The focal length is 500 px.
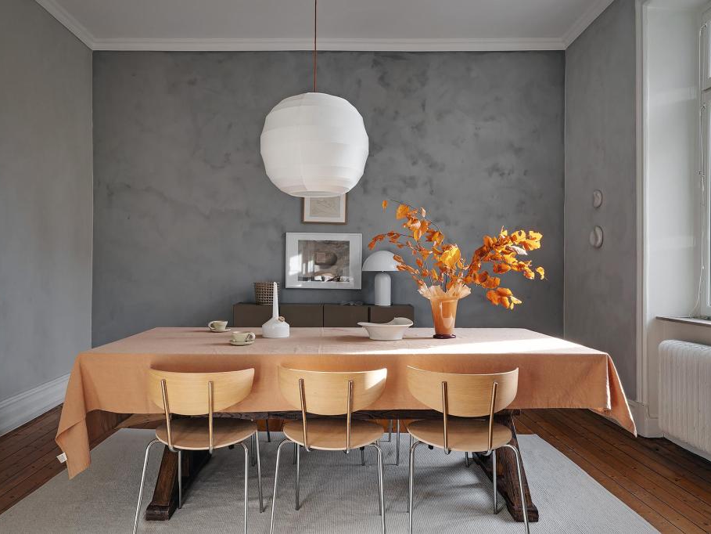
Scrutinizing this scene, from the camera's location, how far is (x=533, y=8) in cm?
437

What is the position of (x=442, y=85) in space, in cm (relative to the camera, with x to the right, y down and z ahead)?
(86, -180, 500)

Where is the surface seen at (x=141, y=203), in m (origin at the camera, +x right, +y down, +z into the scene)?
(-2.15, -0.63, 4.95)

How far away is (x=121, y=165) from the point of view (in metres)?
4.93

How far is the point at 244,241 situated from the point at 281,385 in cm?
293

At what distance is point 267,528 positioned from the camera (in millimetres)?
2340

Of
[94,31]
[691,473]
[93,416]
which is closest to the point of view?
[93,416]

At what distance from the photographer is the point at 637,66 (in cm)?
374

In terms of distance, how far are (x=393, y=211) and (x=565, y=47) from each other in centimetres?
232

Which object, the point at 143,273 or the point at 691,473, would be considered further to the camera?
the point at 143,273

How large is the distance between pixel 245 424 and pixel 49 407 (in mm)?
2704

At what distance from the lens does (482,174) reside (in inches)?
198

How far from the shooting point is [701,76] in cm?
354

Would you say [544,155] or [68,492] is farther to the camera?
[544,155]

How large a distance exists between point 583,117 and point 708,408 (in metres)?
2.76

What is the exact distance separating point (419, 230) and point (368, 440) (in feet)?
3.86

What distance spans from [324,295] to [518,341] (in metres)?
2.48

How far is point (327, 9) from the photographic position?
432 centimetres

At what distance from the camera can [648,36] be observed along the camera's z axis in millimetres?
3641

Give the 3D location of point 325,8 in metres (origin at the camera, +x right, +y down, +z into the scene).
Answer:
(-0.26, -2.23, 4.31)

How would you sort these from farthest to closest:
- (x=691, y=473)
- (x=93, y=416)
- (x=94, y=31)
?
1. (x=94, y=31)
2. (x=691, y=473)
3. (x=93, y=416)

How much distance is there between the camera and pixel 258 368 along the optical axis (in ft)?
7.82

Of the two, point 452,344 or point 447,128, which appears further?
point 447,128
